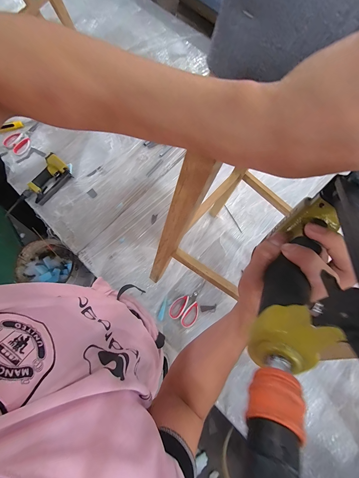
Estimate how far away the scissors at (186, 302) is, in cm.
81.5
